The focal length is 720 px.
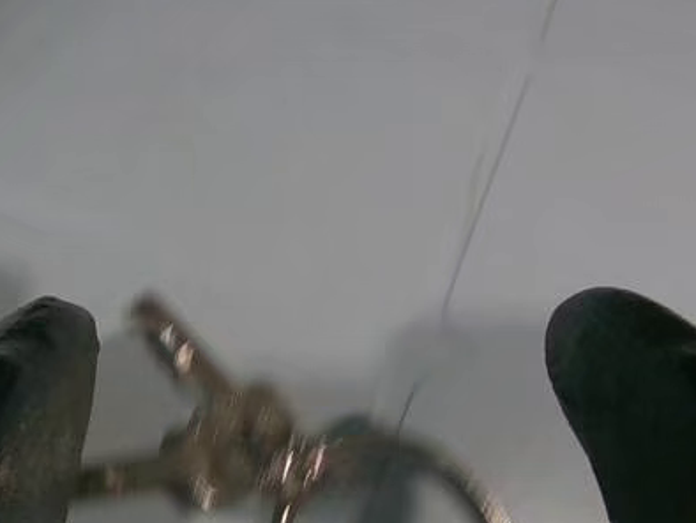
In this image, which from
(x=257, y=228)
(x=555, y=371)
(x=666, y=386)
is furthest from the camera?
(x=257, y=228)

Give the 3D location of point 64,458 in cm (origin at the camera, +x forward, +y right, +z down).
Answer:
(8.2, -3.4, 2.4)

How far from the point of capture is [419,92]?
0.598 ft

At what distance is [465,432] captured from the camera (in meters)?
0.125

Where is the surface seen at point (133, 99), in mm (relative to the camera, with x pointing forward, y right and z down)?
(151, -46, -35)

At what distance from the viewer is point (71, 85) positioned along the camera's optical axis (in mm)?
148

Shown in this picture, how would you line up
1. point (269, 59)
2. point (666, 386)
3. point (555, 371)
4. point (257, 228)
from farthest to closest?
point (269, 59) > point (257, 228) > point (555, 371) > point (666, 386)

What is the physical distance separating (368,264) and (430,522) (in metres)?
0.049

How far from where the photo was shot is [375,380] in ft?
0.412

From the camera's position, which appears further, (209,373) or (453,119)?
(453,119)

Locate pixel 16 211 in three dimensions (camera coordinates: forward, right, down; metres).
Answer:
(0.130, -0.063, -0.010)

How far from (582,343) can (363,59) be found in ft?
0.355

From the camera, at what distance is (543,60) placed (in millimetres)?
209

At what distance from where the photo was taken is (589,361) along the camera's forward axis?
96 mm

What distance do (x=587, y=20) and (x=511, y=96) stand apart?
0.194 feet

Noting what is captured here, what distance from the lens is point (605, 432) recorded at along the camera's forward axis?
3.61 inches

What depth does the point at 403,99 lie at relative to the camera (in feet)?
0.585

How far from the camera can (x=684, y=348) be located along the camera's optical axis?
0.270ft

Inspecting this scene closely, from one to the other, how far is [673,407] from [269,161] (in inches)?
3.80

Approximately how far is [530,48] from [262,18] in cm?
7.9

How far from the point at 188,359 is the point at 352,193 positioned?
0.175 feet

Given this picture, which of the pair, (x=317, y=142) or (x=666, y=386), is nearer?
(x=666, y=386)

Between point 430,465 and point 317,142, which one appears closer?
point 430,465
